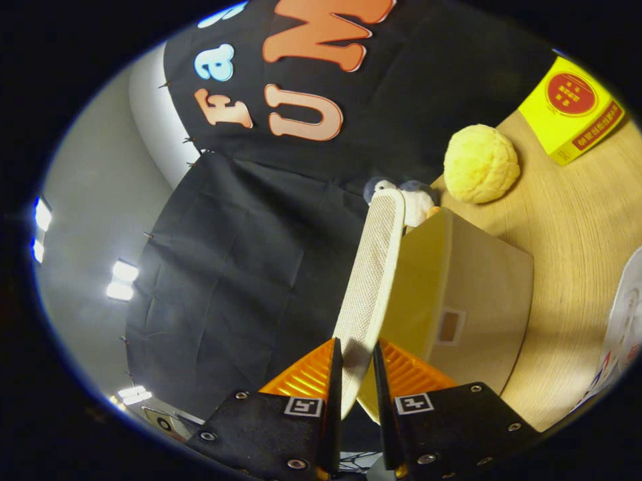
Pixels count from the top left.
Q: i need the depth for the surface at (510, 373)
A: 5.0 inches.
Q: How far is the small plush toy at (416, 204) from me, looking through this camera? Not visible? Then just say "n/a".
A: 20.0 inches.
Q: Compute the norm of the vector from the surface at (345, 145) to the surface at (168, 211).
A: 41.9 inches.
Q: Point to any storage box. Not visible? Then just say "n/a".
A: (473, 294)
